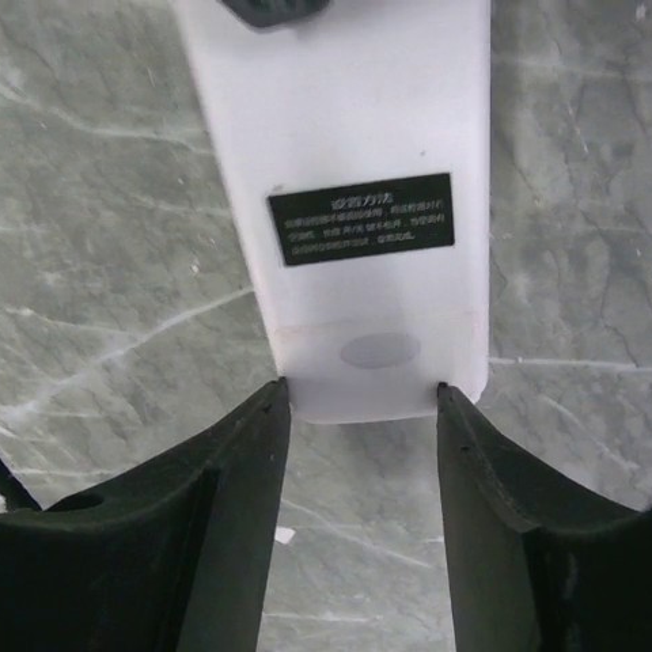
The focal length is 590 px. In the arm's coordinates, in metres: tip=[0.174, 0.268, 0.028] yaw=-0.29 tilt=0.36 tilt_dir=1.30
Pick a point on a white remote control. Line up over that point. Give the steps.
White remote control: pixel (347, 91)
Where the gripper would land: (361, 393)
Gap right in the picture ≈ -0.001 m
Gap up in the picture ≈ 0.073 m
Picture right, in the arm's axes = (cos(yaw), sin(yaw)) = (cos(-0.29), sin(-0.29)) = (0.958, -0.286)
Picture up, in the arm's axes = (-sin(yaw), cos(yaw)) = (0.286, 0.958)
Move = gap right × picture right + gap up × picture up = -0.001 × (0.958, -0.286) + 0.073 × (0.286, 0.958) = (0.020, 0.070) m
Goal = tip + move = (0.174, 0.268) + (0.020, 0.070) = (0.194, 0.338) m
Length of the move = √(0.020² + 0.070²) = 0.073 m
Lined up to begin with (within 0.02 m)? 0.073 ≥ 0.02, so no
